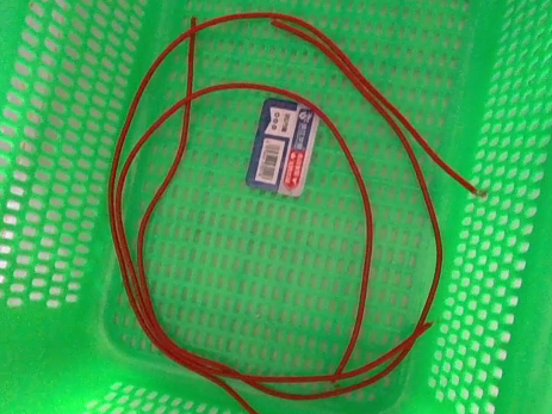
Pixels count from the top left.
Who is nearer to the camera, the little blue-and-white barcode label or the green basket?
=> the green basket
What distance is there between the little blue-and-white barcode label at (281, 155) and the green basket at (507, 78)?
=> 4.9 in
What's your best estimate of how long the little blue-and-white barcode label is?
=> 2.1 in
teleop here, will the little blue-and-white barcode label fit between the pads at 0.6 in open?
=> no
